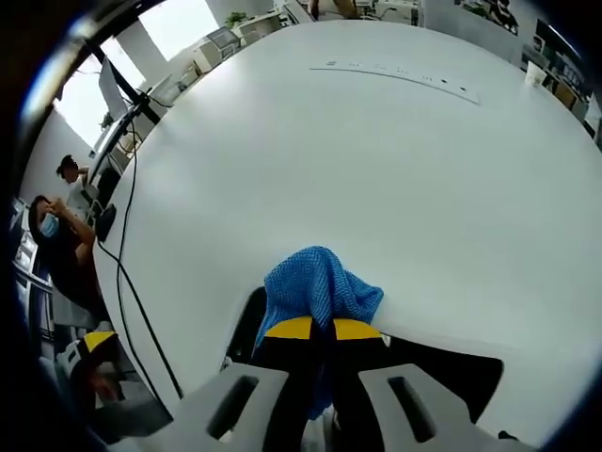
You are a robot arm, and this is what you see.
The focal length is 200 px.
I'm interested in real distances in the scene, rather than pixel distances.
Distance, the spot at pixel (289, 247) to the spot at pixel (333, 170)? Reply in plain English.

Roughly 8.1 centimeters in a straight line.

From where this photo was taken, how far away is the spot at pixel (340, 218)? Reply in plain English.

Roughly 15.9 centimeters.

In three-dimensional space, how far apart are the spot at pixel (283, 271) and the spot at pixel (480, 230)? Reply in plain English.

About 16.6 centimeters apart.

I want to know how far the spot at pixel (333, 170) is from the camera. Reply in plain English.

The camera is 17.8 centimeters from the spot at pixel (333, 170).

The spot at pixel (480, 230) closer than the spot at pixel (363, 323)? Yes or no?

no

